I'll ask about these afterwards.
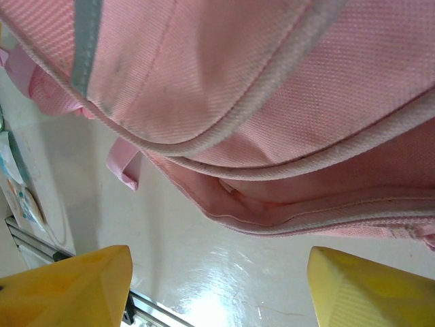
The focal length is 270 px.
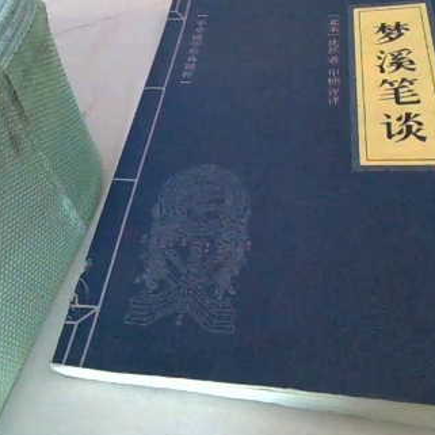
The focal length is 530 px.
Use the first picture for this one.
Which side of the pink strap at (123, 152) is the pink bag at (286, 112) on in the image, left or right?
right
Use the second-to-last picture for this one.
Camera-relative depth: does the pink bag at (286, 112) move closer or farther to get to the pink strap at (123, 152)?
farther
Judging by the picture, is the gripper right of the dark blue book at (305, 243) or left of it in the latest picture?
left
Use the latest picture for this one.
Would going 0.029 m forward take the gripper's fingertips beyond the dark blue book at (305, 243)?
no
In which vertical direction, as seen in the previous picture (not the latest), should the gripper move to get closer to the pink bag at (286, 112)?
up
